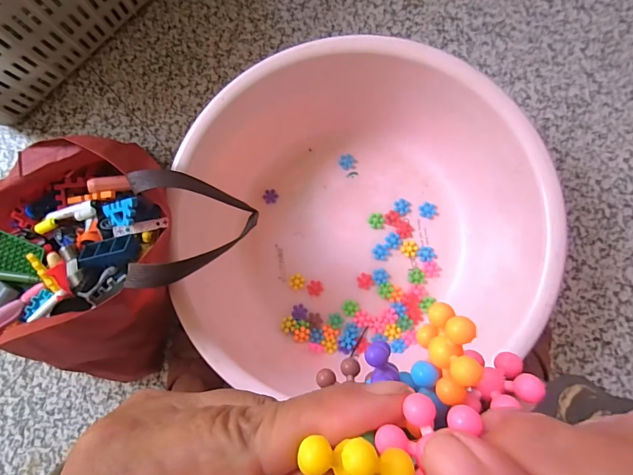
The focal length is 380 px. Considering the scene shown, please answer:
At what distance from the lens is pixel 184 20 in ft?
2.394

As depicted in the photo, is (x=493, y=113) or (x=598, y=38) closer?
(x=493, y=113)

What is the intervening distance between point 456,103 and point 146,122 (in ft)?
1.763

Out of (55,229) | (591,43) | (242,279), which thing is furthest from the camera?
(591,43)

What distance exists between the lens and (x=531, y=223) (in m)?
0.518

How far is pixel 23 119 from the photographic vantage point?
703 mm

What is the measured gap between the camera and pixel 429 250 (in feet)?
2.109

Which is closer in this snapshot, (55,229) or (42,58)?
(55,229)

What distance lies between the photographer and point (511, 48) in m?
0.695

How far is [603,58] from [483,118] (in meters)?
0.341

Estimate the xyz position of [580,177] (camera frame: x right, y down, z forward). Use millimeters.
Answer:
(427, -98, 661)

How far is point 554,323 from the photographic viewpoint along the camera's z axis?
63.1cm

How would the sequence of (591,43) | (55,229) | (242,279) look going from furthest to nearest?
(591,43)
(242,279)
(55,229)

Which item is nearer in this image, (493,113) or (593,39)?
(493,113)

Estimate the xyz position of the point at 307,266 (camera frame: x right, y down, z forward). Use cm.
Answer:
(-1.7, 5.0, 65.6)

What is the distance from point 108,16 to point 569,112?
825 millimetres

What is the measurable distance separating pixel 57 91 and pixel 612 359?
1074 millimetres

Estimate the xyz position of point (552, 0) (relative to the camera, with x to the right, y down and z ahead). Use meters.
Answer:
(0.409, -0.413, 0.705)

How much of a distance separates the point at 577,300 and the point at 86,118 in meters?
0.918

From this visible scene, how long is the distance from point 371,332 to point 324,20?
22.24 inches

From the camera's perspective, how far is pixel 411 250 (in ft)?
2.121

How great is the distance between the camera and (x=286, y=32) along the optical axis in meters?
0.714

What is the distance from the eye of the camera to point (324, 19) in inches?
28.10
